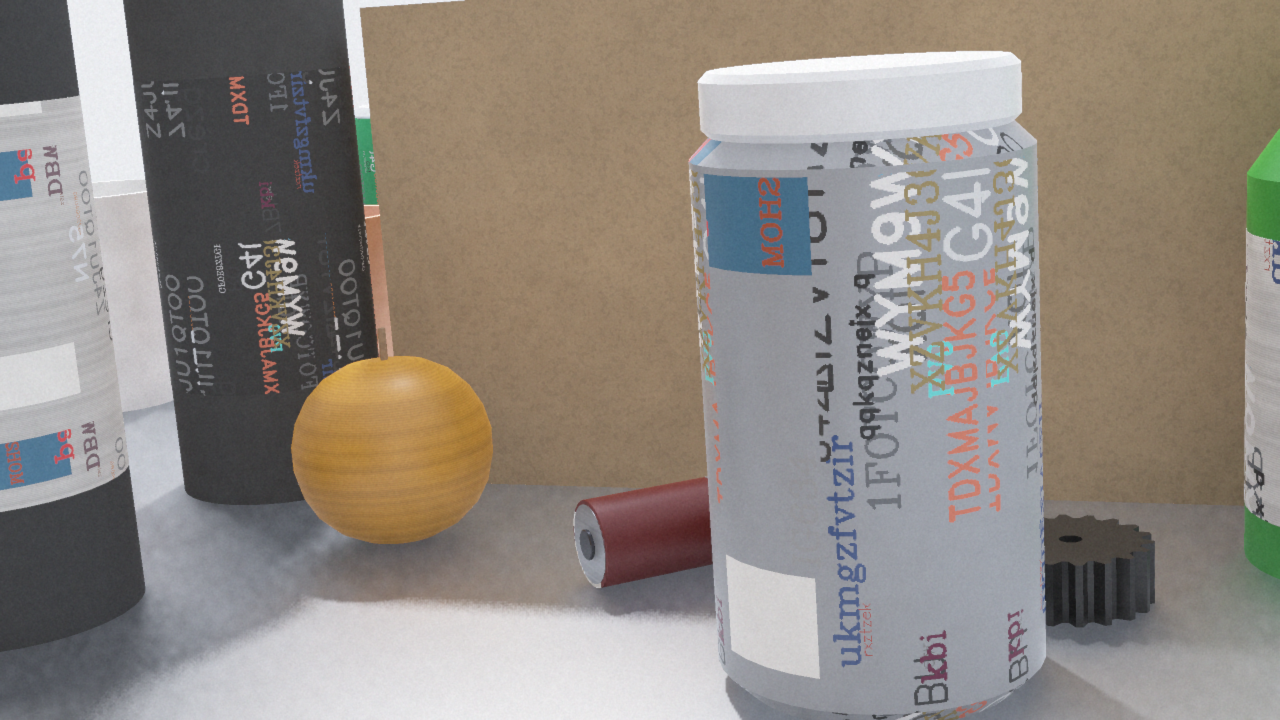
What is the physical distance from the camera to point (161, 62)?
1.890 ft

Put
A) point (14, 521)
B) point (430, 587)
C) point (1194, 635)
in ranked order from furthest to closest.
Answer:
1. point (430, 587)
2. point (14, 521)
3. point (1194, 635)

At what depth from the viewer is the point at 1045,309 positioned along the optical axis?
534 millimetres

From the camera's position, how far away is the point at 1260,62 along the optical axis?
1.636 ft

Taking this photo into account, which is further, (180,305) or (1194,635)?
(180,305)

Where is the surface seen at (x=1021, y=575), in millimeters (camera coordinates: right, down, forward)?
(87, 49, 387)

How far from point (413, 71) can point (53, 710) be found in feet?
0.831

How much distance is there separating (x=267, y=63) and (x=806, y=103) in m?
0.274

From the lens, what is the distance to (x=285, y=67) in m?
0.578

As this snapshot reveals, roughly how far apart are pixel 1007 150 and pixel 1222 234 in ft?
0.576

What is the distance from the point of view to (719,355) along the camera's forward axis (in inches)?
15.21

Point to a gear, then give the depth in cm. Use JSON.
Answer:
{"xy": [1096, 571], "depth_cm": 43.8}

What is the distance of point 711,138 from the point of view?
1.270ft

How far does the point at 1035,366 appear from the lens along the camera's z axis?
385mm

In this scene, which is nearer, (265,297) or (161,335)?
(265,297)

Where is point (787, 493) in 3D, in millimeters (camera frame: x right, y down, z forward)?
(33, 30, 377)

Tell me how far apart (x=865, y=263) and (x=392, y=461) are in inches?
8.13

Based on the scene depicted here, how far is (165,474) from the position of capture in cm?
65.3
